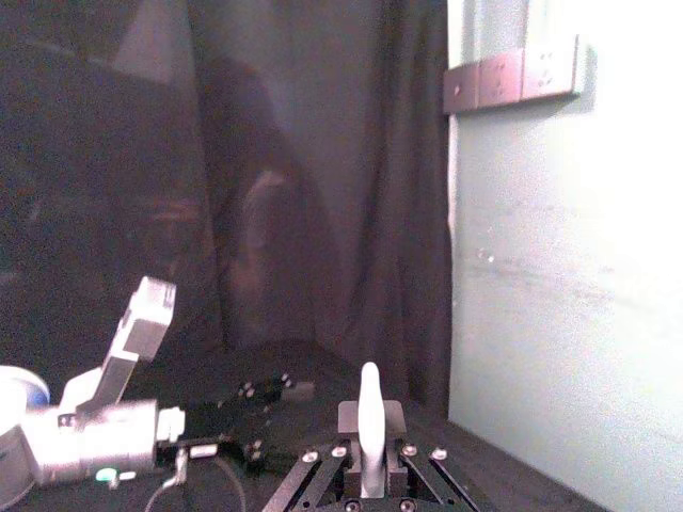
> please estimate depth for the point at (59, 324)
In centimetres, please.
approx. 71.1 centimetres
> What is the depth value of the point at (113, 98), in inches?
approx. 26.6 inches
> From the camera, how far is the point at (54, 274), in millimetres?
approx. 691 millimetres
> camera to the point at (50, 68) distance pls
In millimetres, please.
approx. 634 millimetres
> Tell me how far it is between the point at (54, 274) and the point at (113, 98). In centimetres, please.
approx. 30.6 centimetres
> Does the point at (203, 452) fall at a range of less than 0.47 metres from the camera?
yes
